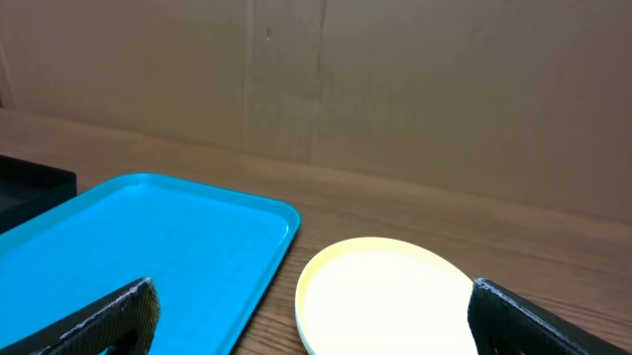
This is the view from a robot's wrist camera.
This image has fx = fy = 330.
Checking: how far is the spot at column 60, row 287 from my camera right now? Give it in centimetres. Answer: 31
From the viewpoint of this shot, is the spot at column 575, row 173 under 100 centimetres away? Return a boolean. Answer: True
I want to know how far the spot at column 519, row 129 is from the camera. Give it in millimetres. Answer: 543
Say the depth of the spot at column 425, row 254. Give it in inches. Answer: 15
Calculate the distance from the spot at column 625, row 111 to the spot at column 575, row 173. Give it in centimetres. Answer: 11
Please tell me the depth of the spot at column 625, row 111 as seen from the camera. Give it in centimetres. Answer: 50
